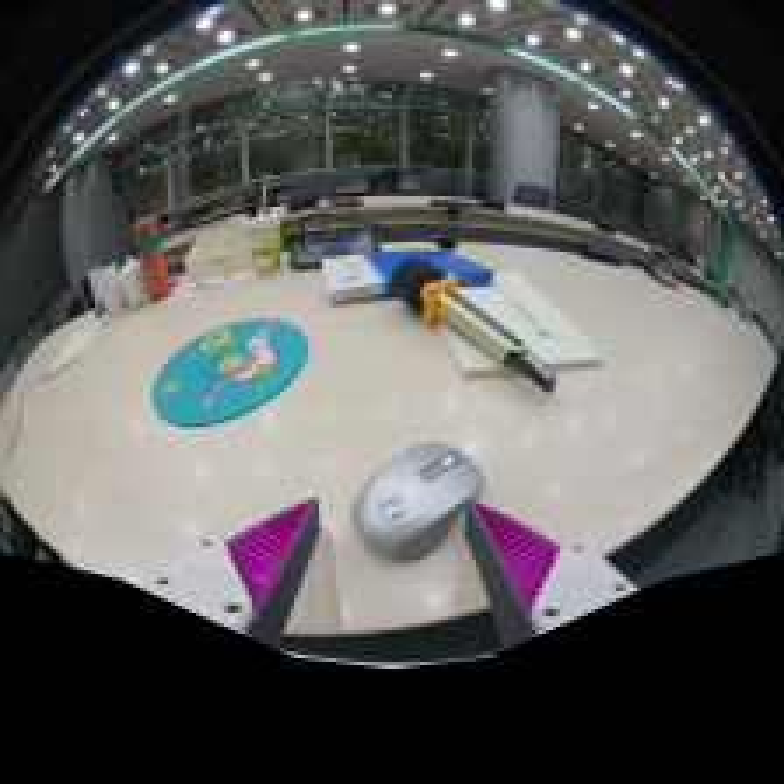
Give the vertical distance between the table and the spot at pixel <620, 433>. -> 0mm.
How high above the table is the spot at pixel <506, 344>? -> 39mm.
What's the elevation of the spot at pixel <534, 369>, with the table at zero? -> 31mm.
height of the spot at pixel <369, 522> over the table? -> 25mm.
